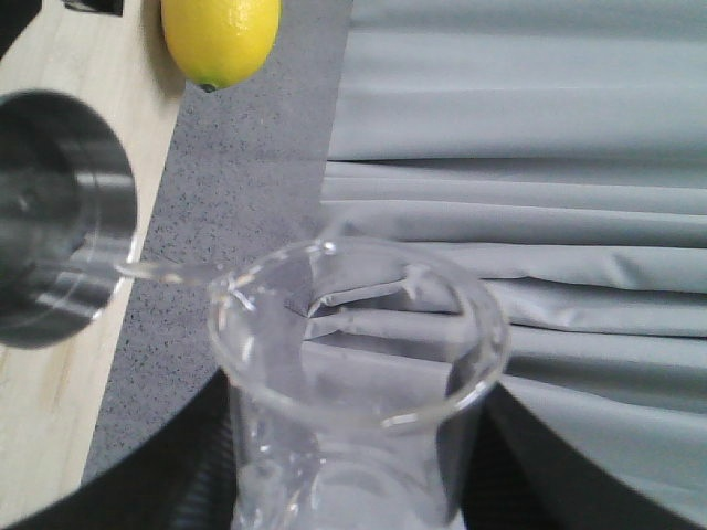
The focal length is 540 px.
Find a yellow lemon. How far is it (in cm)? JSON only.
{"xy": [219, 39], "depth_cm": 28.7}
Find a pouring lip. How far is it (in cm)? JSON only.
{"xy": [359, 363], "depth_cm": 13.6}
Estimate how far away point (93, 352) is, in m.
0.283
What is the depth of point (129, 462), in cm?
7.6
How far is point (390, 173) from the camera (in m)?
0.675
